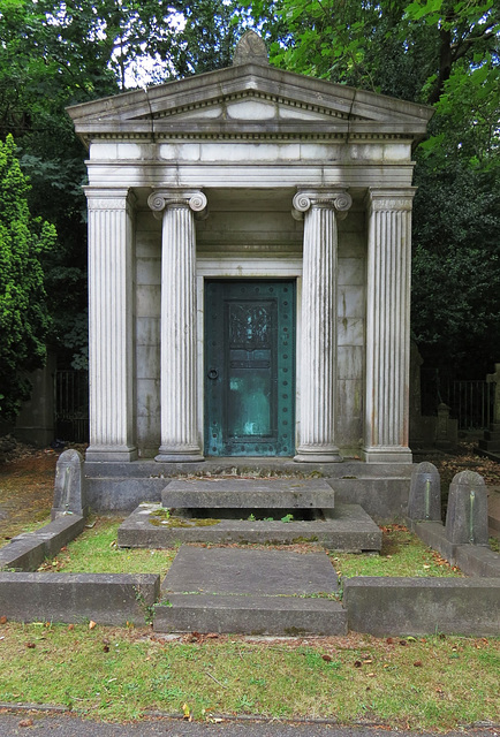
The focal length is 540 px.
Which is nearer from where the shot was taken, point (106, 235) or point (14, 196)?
point (106, 235)

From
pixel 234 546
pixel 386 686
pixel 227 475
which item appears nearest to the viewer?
pixel 386 686

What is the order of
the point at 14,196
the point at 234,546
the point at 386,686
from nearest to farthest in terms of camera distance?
the point at 386,686 < the point at 234,546 < the point at 14,196

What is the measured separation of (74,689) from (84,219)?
32.7 feet

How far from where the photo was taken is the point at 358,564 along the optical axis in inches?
194

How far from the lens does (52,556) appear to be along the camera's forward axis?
498cm

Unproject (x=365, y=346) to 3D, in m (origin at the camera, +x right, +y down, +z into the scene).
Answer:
(1.58, -0.31, 7.32)

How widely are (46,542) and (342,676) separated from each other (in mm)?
2976

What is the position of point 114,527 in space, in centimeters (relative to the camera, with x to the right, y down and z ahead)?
(-153, 180, 605)

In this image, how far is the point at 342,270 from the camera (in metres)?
7.54

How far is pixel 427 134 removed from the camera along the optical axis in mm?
12719

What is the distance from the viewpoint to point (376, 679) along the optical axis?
3197mm

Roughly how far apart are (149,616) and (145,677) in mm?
650

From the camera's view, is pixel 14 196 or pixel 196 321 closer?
pixel 196 321

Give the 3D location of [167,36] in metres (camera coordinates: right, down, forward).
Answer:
(-2.21, -8.93, 14.38)

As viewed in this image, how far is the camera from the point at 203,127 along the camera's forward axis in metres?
6.65

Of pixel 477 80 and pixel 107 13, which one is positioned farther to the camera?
pixel 107 13

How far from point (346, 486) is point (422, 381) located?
1289cm

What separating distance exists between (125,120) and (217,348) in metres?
3.16

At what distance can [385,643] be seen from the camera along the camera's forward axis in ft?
12.0

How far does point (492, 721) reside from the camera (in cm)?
287

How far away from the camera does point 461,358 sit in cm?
1931

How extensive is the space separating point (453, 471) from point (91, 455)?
24.1ft
